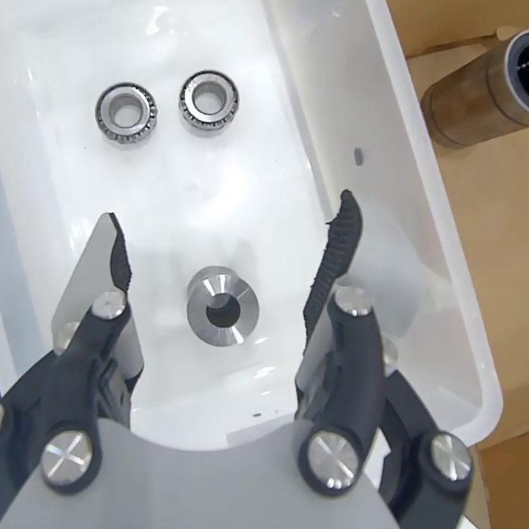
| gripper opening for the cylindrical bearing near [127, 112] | 4 cm |
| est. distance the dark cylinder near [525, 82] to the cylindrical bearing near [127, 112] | 24 cm |
